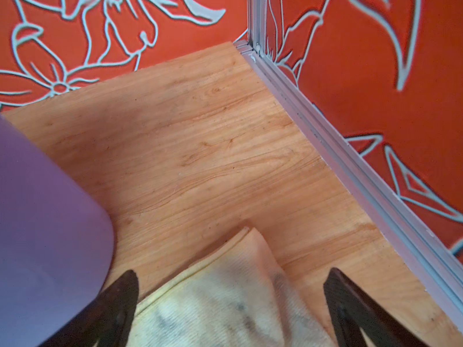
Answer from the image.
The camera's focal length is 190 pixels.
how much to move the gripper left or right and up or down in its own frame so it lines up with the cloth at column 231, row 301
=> left: 0.3 cm; down: 9.8 cm
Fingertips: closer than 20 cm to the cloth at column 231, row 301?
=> yes
